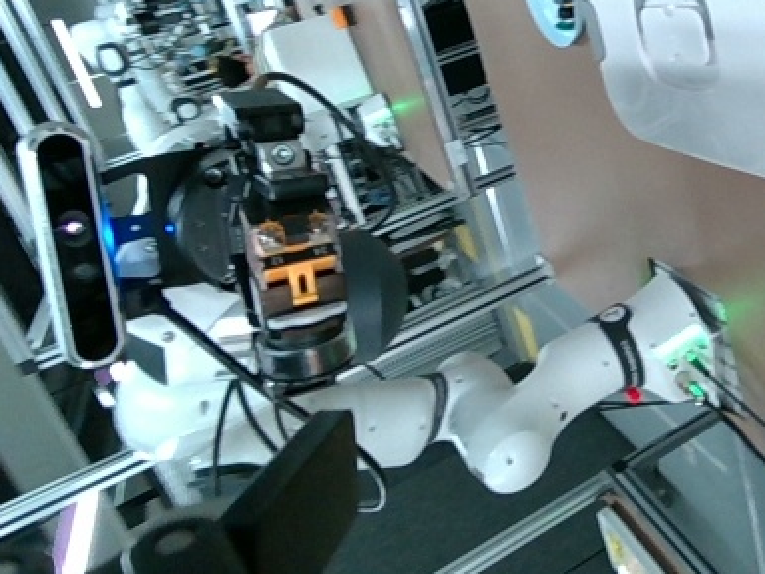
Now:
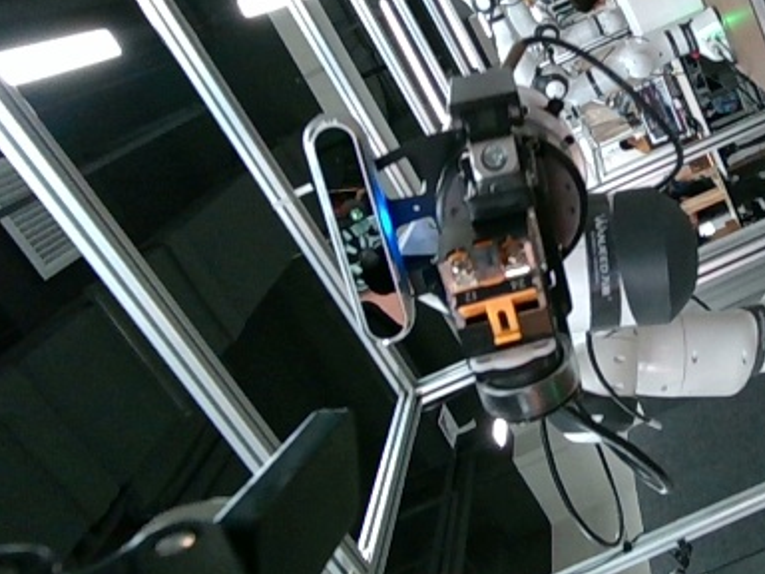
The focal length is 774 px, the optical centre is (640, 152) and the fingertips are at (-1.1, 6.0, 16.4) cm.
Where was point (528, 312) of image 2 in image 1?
[324, 279]
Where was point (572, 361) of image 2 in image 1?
[347, 335]
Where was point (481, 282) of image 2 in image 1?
[287, 248]
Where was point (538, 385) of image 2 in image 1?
[318, 348]
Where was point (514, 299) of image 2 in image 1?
[315, 266]
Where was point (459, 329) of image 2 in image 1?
[256, 293]
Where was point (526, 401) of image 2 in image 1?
[306, 363]
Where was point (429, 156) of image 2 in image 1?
[162, 174]
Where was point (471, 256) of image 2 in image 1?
[282, 224]
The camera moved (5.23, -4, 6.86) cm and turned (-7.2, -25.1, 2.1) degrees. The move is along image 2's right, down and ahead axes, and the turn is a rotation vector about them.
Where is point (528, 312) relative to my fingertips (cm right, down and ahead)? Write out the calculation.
Match in image 1: (324, 279)
Lens distortion: small
Without the rotation = (324, 279) rotated by (7.2, 25.1, -2.1) degrees = (684, 178)
Shift in x = 684 - 528 = 156 px
Pixels from centre = 684 - 640 = 44 px
Depth = (focal length · move right - pixels from centre · move ahead) / shift = (774 · 5.23 - 44 · 6.86) / 156 = (4048.02 - 301.84) / 156 = 3746.18 / 156 = 24.0 cm
Right of the camera = (x - centre x) · depth / focal length = (528 - 640) · 24.0 / 774 = -3.5 cm
Down from the camera = (y - centre y) · depth / focal length = (312 - 152) · 24.0 / 774 = 5.0 cm
Offset = (right, down, depth) - fingertips = (-3.5, 5.0, 24.0) - (-1.1, 6.0, 16.4) = (-2.4, -1.0, 7.6) cm
If I closed now, would that point be between the fingertips? no
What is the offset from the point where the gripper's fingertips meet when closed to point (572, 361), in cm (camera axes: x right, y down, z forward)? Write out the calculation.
Match in image 1: (347, 335)
Lens distortion: small
Without the rotation = (347, 335) rotated by (7.2, 25.1, -2.1) degrees = (706, 229)
Shift in x = 706 - 572 = 134 px
Pixels from centre = 706 - 640 = 66 px
Depth = (focal length · move right - pixels from centre · move ahead) / shift = (774 · 5.23 - 66 · 6.86) / 134 = (4048.02 - 452.76) / 134 = 3595.26 / 134 = 26.8 cm
Right of the camera = (x - centre x) · depth / focal length = (572 - 640) · 26.8 / 774 = -2.4 cm
Down from the camera = (y - centre y) · depth / focal length = (361 - 152) · 26.8 / 774 = 7.2 cm
Offset = (right, down, depth) - fingertips = (-2.4, 7.2, 26.8) - (-1.1, 6.0, 16.4) = (-1.3, 1.2, 10.4) cm
If I closed now, would that point be between the fingertips? no
